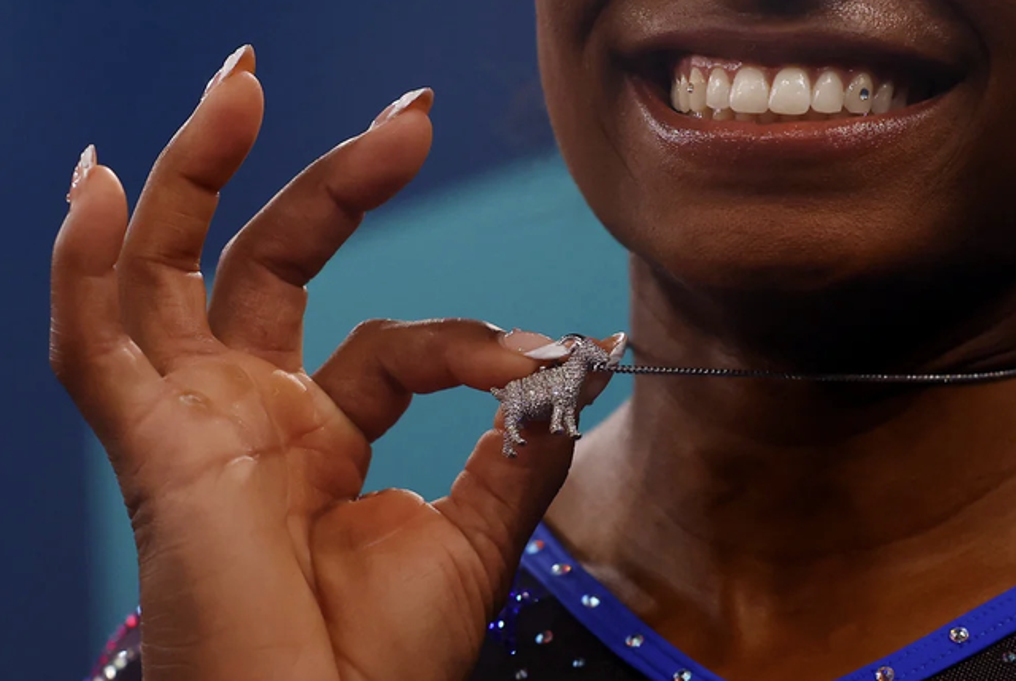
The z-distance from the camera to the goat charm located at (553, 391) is 33.2 cm.
